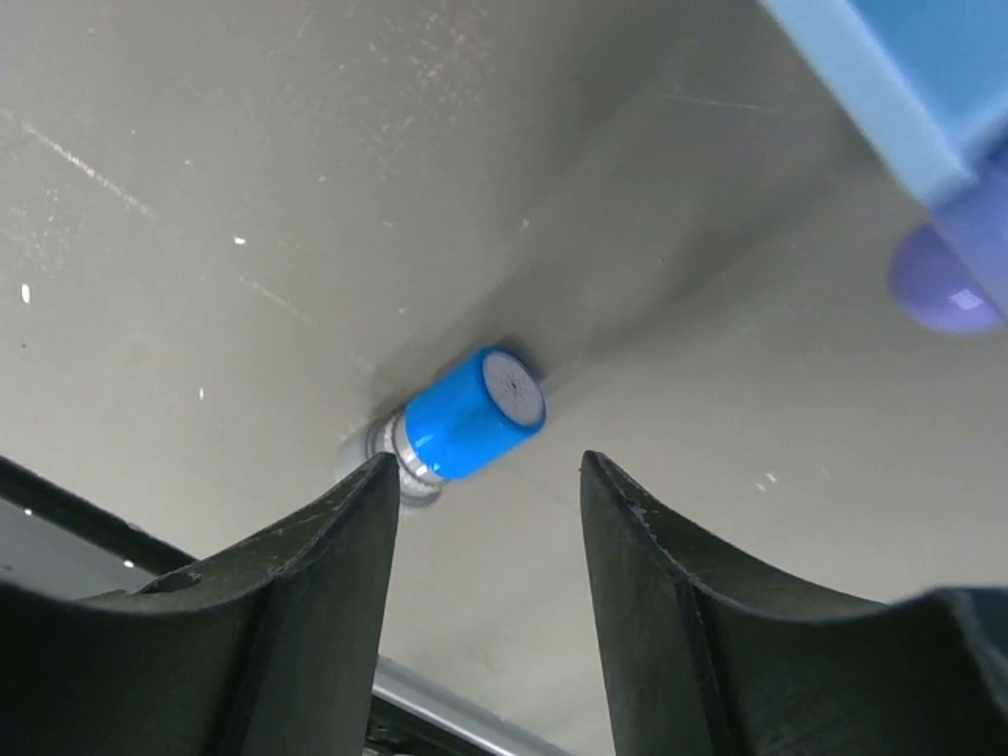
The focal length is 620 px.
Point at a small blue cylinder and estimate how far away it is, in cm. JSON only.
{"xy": [460, 429], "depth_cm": 16.2}
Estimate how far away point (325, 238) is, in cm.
16.2
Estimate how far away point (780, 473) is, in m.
0.185
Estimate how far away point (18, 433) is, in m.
0.260
